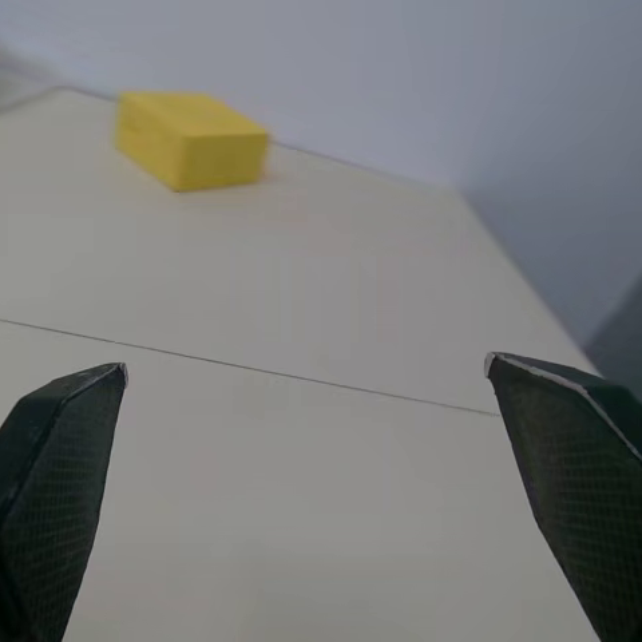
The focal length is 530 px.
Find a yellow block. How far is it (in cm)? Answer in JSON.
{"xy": [191, 138], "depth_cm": 42.2}
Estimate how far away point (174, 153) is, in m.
0.427
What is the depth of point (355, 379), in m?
0.303
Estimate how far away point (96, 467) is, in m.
0.087
